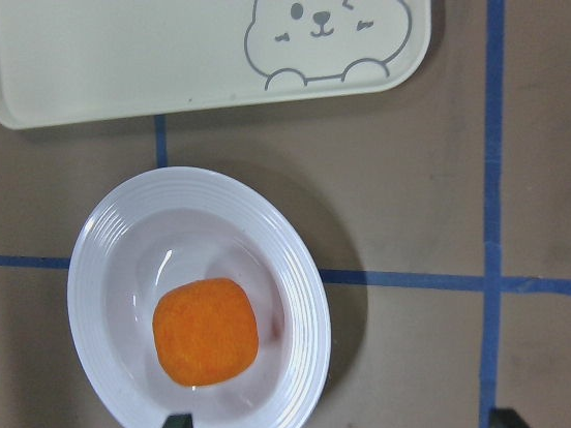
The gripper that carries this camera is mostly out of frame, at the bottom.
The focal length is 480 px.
Please estimate how far the plate at (177, 226) lies ahead of the gripper tips along its pointing axis.
a. 14 inches
b. 8 inches
b.
How far forward until the jaws are level with the tray at (68, 61)?
a. 10 inches
b. 5 inches
c. 7 inches
a.
How far to the side of the end effector does the tray at (68, 61) lie?
a. 8 inches to the left
b. 8 inches to the right
a.
From the camera's perspective on the wrist, up or down to point at the plate at (177, 226)?
a. up
b. down
a.
Identify whether the plate at (177, 226) is left or right of the gripper in the image.
a. left
b. right
a.
